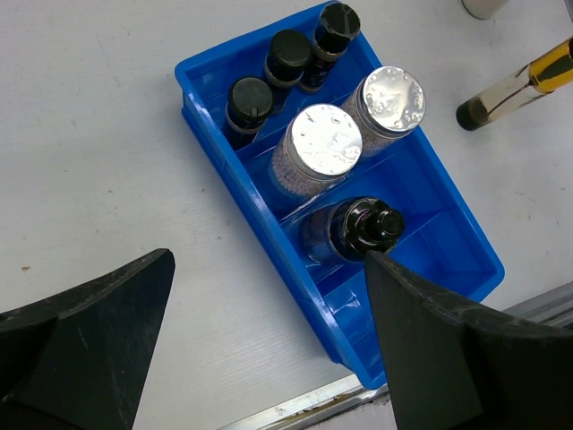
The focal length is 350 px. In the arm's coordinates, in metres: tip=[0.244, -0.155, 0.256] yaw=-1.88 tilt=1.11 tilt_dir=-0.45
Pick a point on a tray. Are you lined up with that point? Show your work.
Tray: at (439, 215)
Going straight down, the gripper lands at: (213, 278)
Gap right in the picture ≈ 0.242 m
Gap up in the picture ≈ 0.072 m
Picture right, in the arm's axes = (cos(yaw), sin(yaw)) = (cos(-1.88), sin(-1.88)) = (-0.304, -0.953)
Picture up, in the arm's axes = (-sin(yaw), cos(yaw)) = (0.953, -0.304)
Move = gap right · picture right + gap up · picture up = 0.242 · (-0.304, -0.953) + 0.072 · (0.953, -0.304) = (-0.005, -0.253) m
New position = tip + move = (0.244, -0.155) + (-0.005, -0.253) = (0.239, -0.408) m
Distance to move = √((-0.005)² + (-0.253)²) = 0.253 m
Lined up (within 0.02 m)? 0.253 ≥ 0.02, so no
